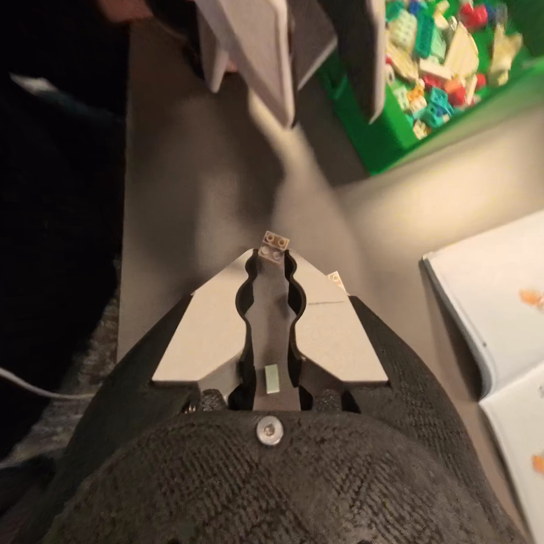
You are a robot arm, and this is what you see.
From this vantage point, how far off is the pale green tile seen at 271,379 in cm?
14.8 cm
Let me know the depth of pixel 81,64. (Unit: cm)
16.7 cm
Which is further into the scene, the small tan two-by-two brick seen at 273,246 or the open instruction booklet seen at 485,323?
the open instruction booklet
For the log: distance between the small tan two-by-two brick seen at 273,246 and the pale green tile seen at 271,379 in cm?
8.6 cm
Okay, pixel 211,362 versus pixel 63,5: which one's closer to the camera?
pixel 211,362
